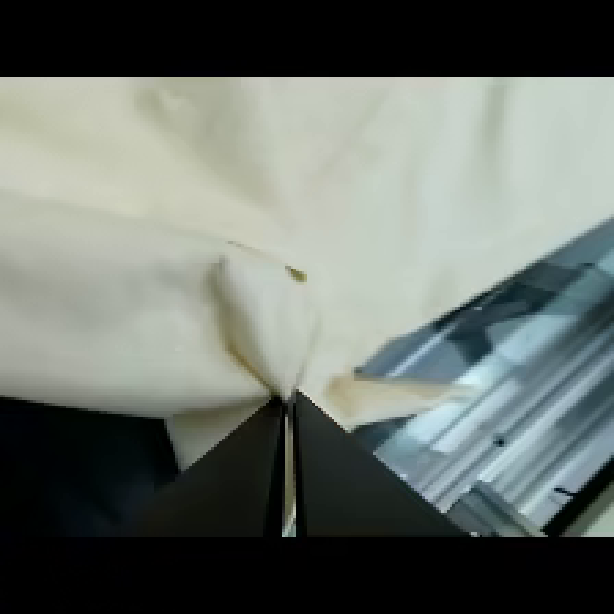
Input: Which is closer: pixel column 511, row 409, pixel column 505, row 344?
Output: Pixel column 505, row 344
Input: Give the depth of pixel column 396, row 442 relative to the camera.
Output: Roughly 367 mm
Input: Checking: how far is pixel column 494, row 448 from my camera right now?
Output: Roughly 448 mm
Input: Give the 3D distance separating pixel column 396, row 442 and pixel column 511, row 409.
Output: Roughly 119 mm
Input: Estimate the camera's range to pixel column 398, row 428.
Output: Roughly 361 mm
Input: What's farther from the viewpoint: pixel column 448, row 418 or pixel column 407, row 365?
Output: Pixel column 448, row 418
